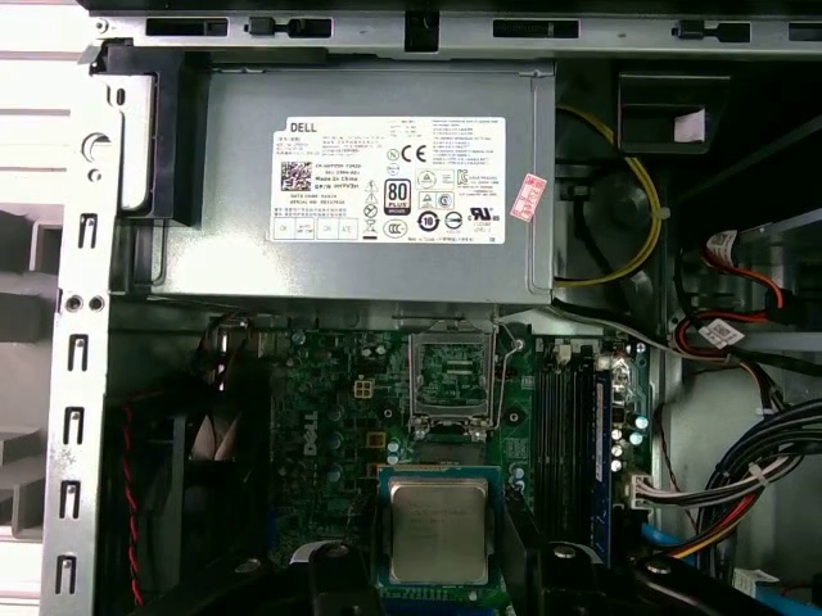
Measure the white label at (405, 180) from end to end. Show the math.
True span ~ 7.7 cm
Edges: (272, 180), (504, 180)
Apparent span = 504 - 272 = 232 px
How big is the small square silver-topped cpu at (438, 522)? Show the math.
True span ~ 3.1 cm
Edges: (438, 479), (438, 583)
Apparent span = 583 - 479 = 104 px
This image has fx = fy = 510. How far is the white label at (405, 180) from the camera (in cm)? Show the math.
Distance from the camera = focal length * true span / apparent span = 510 * 7.7 / 232 = 16.9 cm
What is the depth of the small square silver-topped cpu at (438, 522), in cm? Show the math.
Distance from the camera = focal length * true span / apparent span = 510 * 3.1 / 104 = 15.2 cm
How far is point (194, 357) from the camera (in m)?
0.231
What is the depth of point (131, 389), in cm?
17.7
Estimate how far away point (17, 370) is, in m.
0.324
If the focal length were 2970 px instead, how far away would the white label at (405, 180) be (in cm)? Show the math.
Distance from the camera = focal length * true span / apparent span = 2970 * 7.7 / 232 = 98.6 cm
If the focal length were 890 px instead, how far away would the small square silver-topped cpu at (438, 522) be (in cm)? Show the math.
Distance from the camera = focal length * true span / apparent span = 890 * 3.1 / 104 = 26.5 cm
